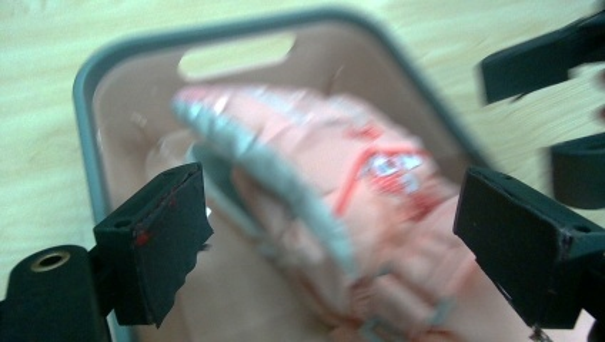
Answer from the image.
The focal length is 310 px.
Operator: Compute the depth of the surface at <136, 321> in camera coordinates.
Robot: 6.1 centimetres
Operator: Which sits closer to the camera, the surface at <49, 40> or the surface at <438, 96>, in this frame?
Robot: the surface at <438, 96>
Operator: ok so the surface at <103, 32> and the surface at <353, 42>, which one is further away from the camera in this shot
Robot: the surface at <103, 32>
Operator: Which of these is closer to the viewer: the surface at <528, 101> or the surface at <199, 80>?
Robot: the surface at <199, 80>
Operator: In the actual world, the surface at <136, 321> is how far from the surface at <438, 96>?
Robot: 19.3 centimetres
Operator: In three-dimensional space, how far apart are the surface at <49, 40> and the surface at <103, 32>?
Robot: 4.4 centimetres
